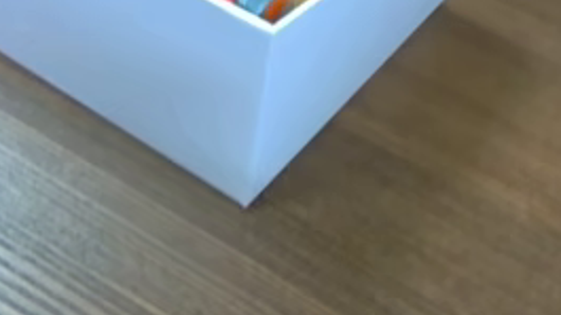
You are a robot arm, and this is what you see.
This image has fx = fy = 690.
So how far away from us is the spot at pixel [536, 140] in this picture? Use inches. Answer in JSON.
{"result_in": 12.7}
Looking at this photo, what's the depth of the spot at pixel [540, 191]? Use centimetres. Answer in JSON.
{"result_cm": 30.2}
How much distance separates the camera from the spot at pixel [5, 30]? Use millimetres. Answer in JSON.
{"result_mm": 302}
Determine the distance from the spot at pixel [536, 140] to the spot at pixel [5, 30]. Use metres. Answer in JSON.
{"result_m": 0.244}
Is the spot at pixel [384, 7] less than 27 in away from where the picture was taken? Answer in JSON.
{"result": true}
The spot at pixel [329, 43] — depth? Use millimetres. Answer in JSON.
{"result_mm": 253}
